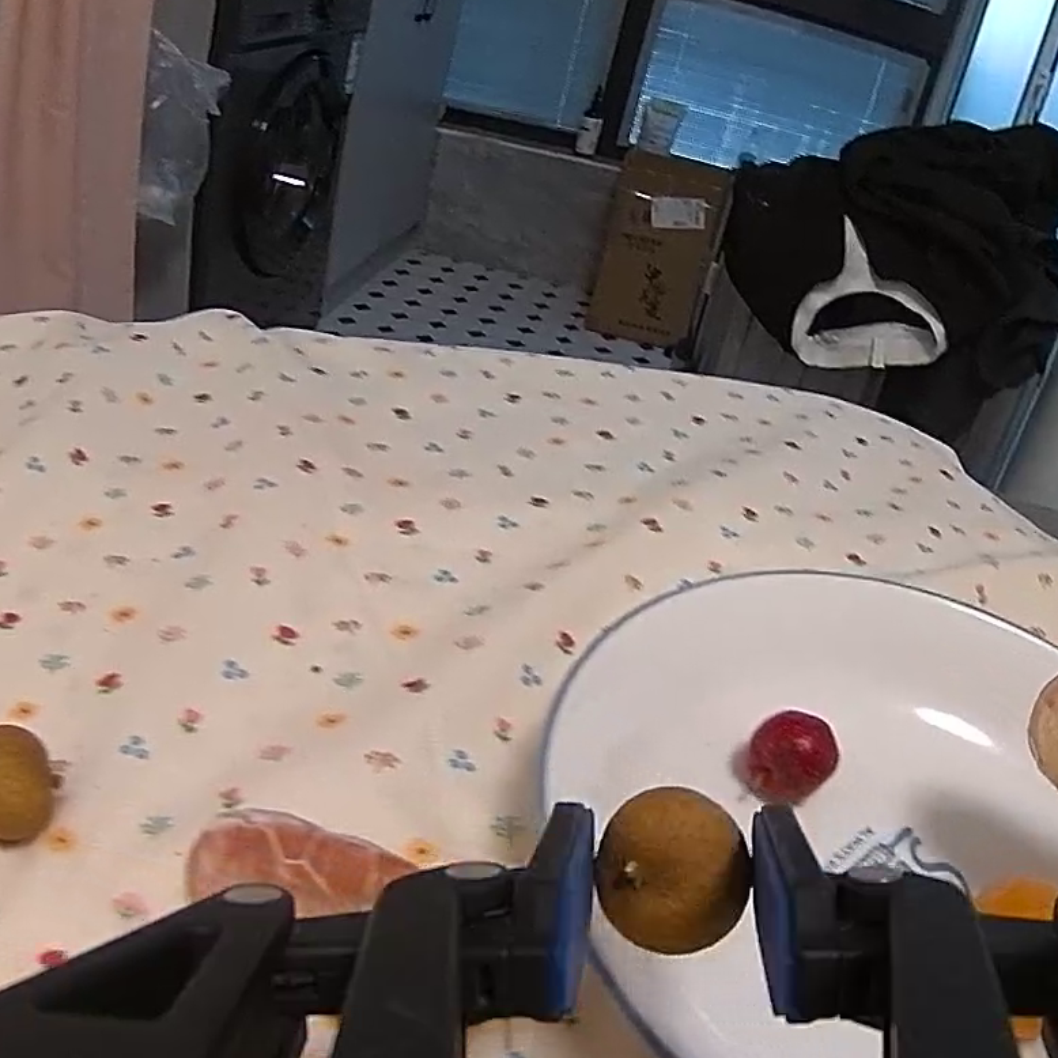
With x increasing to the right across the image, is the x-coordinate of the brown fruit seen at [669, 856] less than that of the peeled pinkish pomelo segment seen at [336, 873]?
no

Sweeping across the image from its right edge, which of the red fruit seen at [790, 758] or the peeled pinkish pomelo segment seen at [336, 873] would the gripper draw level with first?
the red fruit

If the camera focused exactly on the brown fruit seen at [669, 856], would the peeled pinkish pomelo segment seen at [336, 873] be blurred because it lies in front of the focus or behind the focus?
behind the focus

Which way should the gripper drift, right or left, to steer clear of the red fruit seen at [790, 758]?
left

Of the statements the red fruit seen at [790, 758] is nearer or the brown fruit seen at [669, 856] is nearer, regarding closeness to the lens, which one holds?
the brown fruit is nearer

